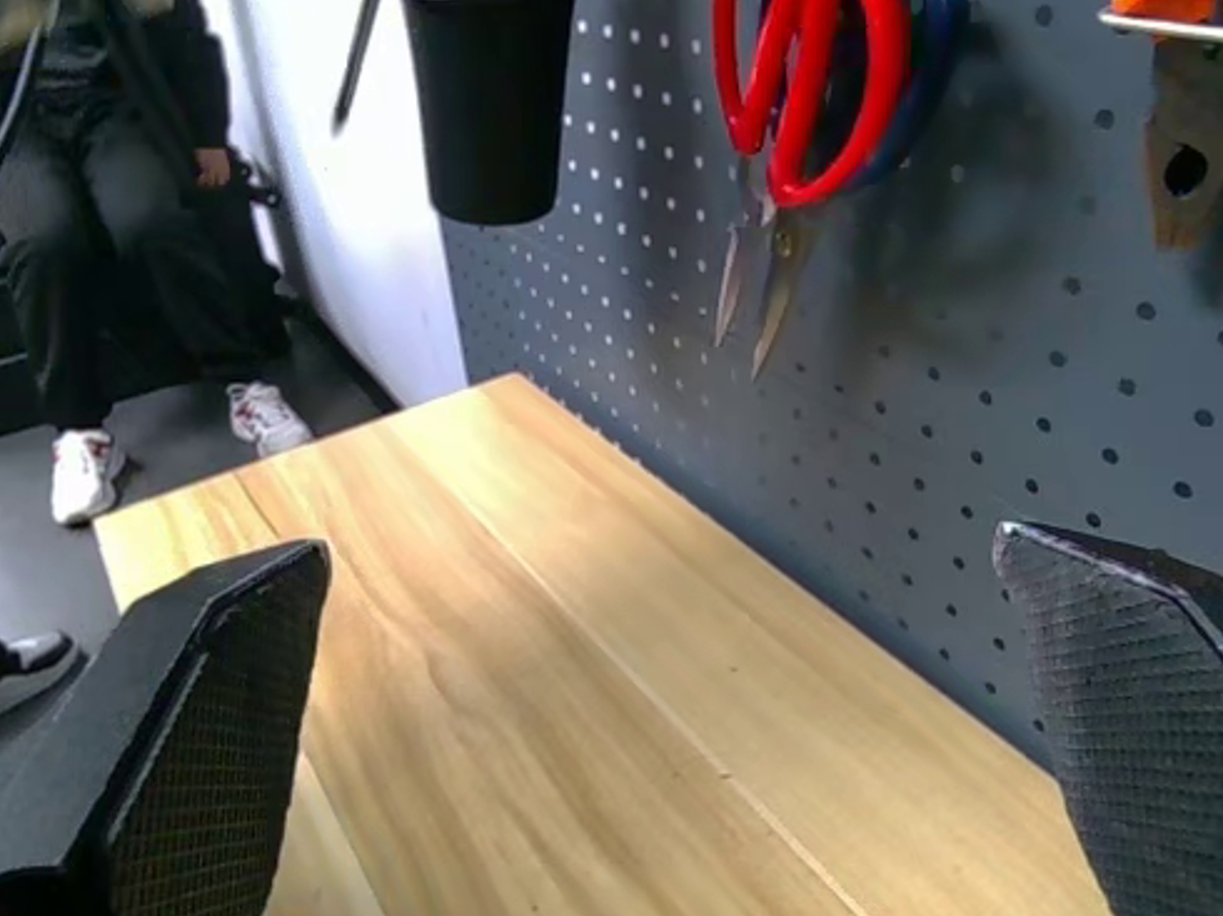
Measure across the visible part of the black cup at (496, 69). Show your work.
Actual size: about 6.8 cm
Endpoints: (412, 60), (566, 77)
Apparent size = sqrt((566 - 412)^2 + (77 - 60)^2) = 155 px
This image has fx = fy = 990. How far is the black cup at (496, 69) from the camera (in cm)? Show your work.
Distance from the camera = focal length * actual size / apparent size = 990 * 6.8 / 155 = 43.4 cm
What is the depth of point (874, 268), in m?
0.371
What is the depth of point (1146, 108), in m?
0.261
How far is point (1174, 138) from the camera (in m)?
0.245
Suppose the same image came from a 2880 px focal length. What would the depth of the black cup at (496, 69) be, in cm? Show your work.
Distance from the camera = focal length * actual size / apparent size = 2880 * 6.8 / 155 = 126.3 cm
